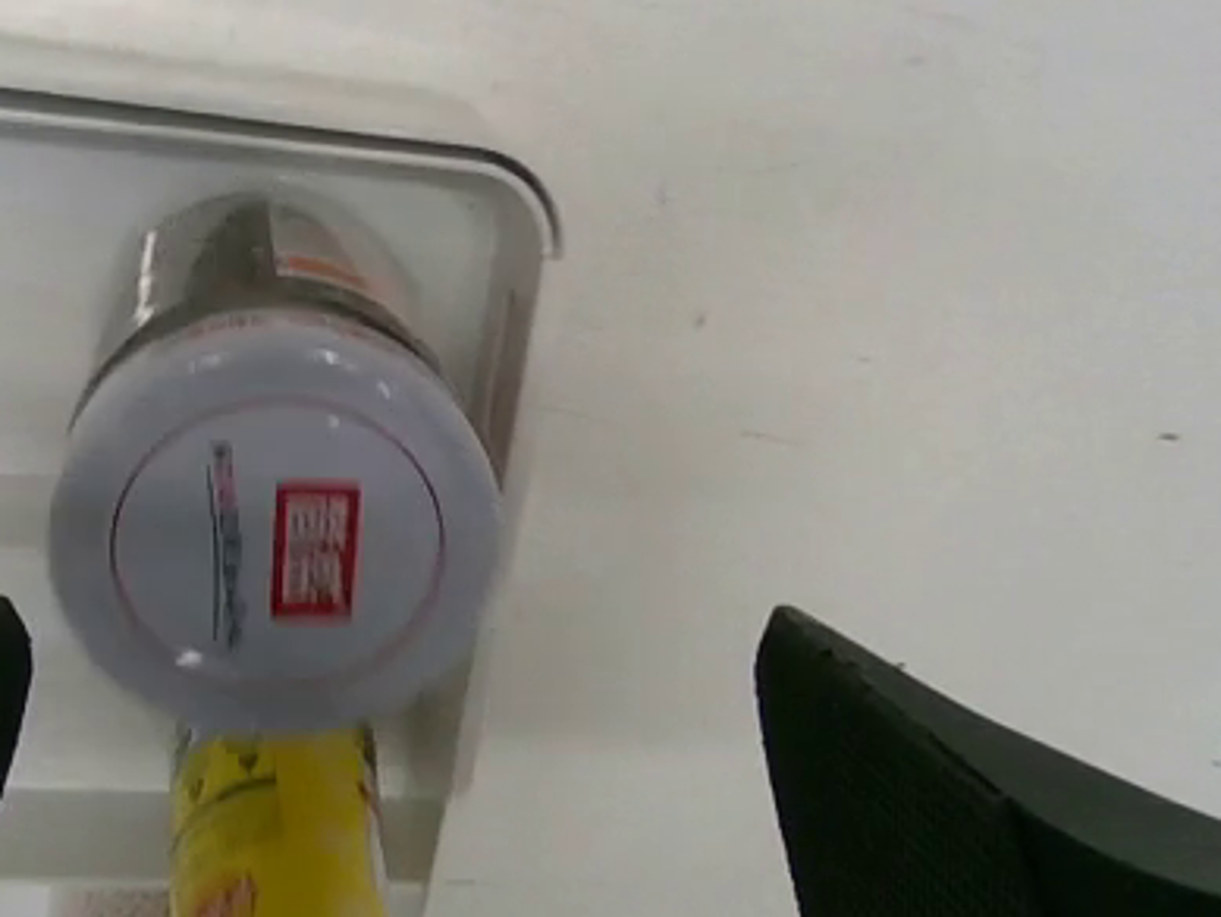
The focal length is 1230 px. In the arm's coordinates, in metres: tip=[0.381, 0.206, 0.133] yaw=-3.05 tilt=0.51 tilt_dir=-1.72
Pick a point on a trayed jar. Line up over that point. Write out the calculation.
Trayed jar: at (280, 538)
Where the gripper would land: (374, 561)
Error right in the picture ≈ -0.013 m
Error up in the picture ≈ 0.004 m
Picture right, in the arm's axes = (cos(yaw), sin(yaw)) = (cos(-3.05), sin(-3.05)) = (-0.996, -0.091)
Picture up, in the arm's axes = (-sin(yaw), cos(yaw)) = (0.091, -0.996)
Move = error right × picture right + error up × picture up = -0.013 × (-0.996, -0.091) + 0.004 × (0.091, -0.996) = (0.013, -0.003) m
New position = tip + move = (0.381, 0.206) + (0.013, -0.003) = (0.394, 0.203) m
Distance to move = √(0.013² + (-0.003)²) = 0.013 m
Lined up before the move (within 0.02 m)? 0.013 < 0.02, so yes
